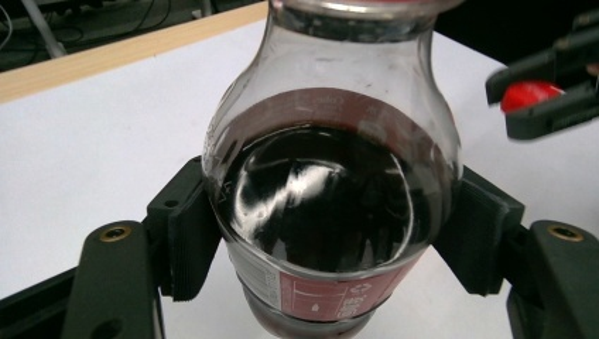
* **bottle (x, y):** (328, 191)
* **less depth (the point at (338, 216) vs the point at (175, 171)):** the point at (338, 216)
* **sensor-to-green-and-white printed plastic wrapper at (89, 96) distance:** not found
